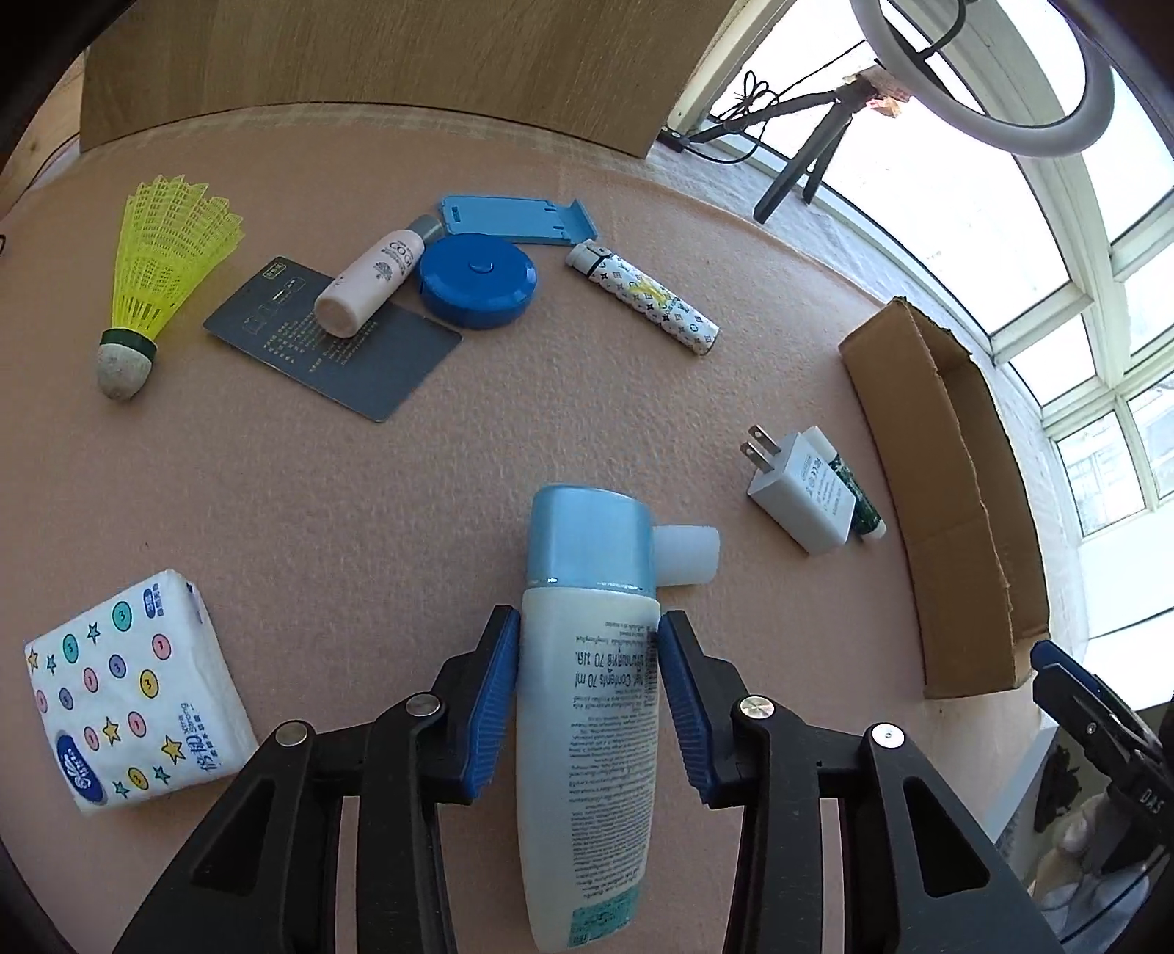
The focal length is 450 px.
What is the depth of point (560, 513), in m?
0.126
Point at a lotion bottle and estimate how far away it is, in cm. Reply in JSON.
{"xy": [381, 269], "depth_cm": 13.7}
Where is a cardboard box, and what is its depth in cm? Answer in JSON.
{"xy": [955, 481], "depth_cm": 19.3}
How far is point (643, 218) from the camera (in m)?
0.244
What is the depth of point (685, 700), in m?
0.090
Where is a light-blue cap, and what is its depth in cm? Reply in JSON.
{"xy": [588, 534], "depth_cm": 12.4}
